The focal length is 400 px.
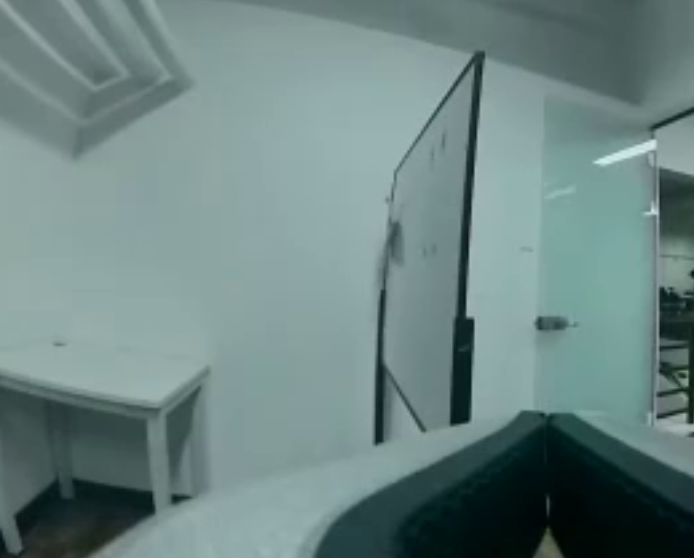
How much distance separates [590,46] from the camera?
7.178ft

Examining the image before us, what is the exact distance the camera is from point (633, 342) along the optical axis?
2096 millimetres

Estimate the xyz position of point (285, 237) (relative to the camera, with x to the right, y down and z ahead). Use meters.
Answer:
(-0.300, -0.197, 2.108)

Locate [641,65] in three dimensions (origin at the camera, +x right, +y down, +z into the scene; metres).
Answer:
(2.007, -1.582, 2.127)

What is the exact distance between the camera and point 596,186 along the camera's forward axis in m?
2.093

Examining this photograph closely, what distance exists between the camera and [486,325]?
2096 millimetres

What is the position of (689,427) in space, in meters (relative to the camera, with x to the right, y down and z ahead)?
(2.580, 1.367, 2.411)

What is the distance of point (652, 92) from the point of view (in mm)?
2035

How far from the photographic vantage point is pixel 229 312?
2113 mm

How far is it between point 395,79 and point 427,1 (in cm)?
65.0

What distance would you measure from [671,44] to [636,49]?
1.142 ft

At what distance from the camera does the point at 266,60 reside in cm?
210.7

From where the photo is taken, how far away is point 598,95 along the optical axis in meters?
2.118

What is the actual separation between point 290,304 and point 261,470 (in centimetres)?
84.4

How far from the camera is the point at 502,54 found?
2.163m

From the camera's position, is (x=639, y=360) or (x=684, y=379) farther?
(x=684, y=379)

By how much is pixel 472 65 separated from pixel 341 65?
4.914 ft

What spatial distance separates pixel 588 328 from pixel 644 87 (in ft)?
6.001

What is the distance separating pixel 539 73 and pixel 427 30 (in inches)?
30.26
